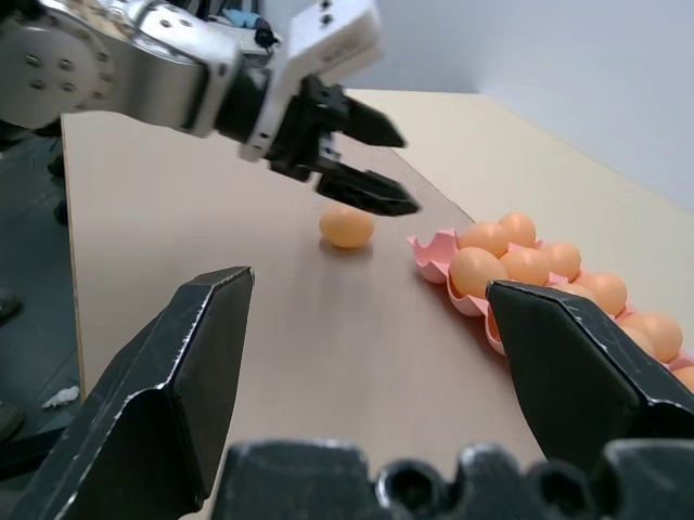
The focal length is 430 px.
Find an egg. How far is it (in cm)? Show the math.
Location: (347, 224)
Endpoints: (320, 219), (371, 236)
Size in pixels = sqrt((371 - 320)**2 + (236 - 219)**2) = 54 px
Physical size ~ 4.7 cm
Depth = focal length * physical size / size in pixels = 430 * 4.7 / 54 = 37.4 cm
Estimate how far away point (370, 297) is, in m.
0.347
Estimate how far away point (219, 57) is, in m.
0.236
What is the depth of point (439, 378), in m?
0.295
